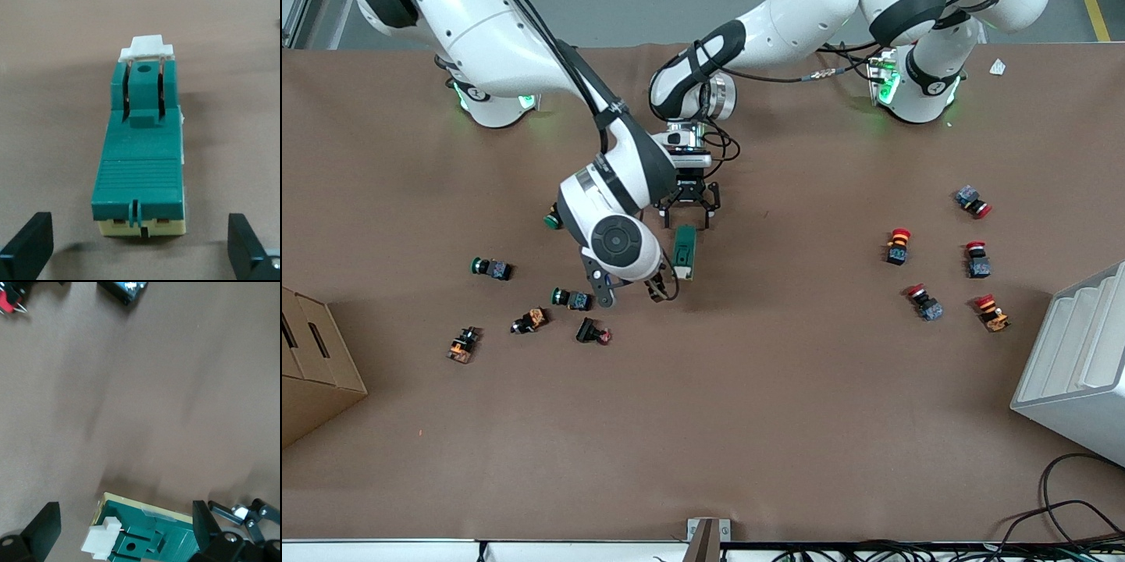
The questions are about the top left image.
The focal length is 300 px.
- How wide is the block seen at <141, 161>, so I know how far to open the claw? [inches]
- About 1.7 inches
- From the camera, how far is the block seen at <141, 161>? [inches]
- About 6.1 inches
